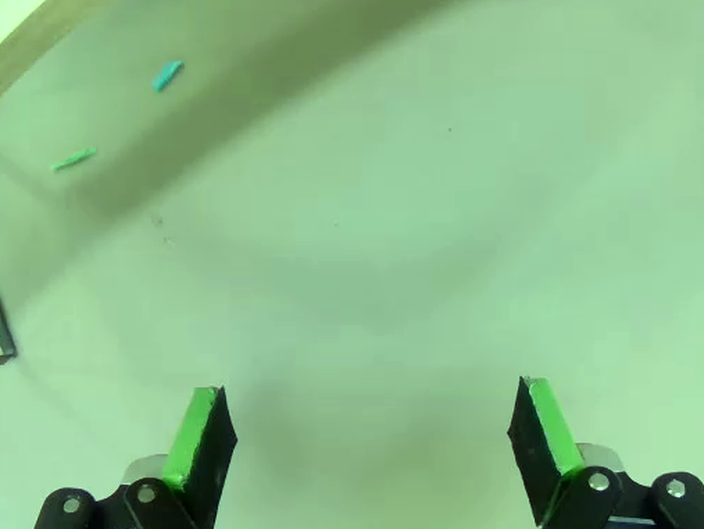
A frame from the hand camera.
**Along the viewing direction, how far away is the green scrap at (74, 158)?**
Roughly 26.9 cm.

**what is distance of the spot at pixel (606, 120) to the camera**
Roughly 22.7 cm.

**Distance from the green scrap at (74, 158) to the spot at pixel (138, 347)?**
Roughly 12.2 cm.

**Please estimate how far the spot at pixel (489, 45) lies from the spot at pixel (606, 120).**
Roughly 7.2 cm.

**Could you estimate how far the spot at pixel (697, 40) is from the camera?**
Roughly 22.2 cm.

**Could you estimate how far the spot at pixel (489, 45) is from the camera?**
Roughly 23.9 cm.

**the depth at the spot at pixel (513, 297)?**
Roughly 22.8 cm.

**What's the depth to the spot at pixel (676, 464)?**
Roughly 20.8 cm.

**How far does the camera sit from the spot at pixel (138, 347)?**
Roughly 25.3 cm.

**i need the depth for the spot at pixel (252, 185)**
Roughly 25.1 cm.

